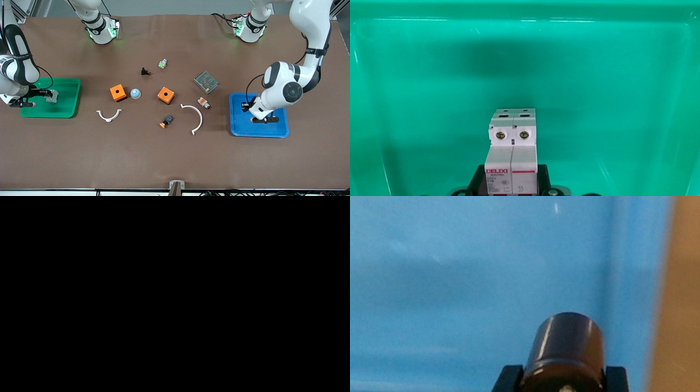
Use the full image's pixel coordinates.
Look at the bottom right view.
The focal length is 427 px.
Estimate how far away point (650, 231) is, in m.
0.255
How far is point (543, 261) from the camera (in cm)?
28.3
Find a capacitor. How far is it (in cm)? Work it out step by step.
Position in the image: (563, 379)
Edge pixels: (524, 377), (603, 377)
Size in the image = 603 − 524 = 79 px
Actual size ≈ 2.6 cm
Depth = focal length × actual size ÷ size in the image = 427 × 2.6 ÷ 79 = 14.1 cm
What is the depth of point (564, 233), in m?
0.278
